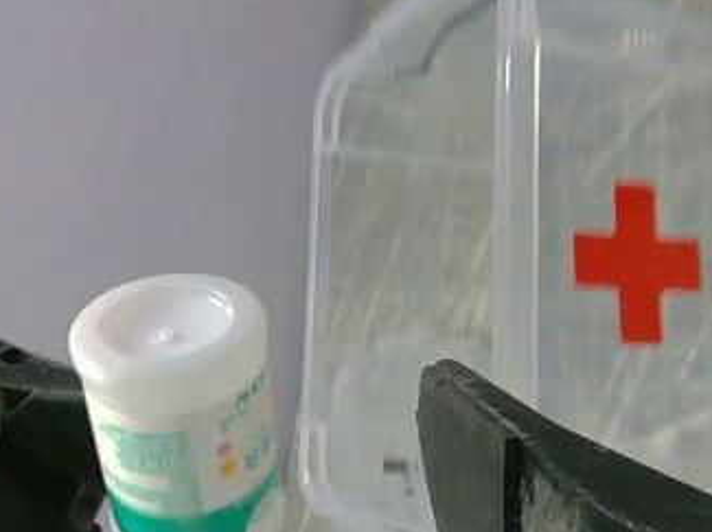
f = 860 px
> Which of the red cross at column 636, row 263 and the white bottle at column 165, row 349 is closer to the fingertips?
the white bottle
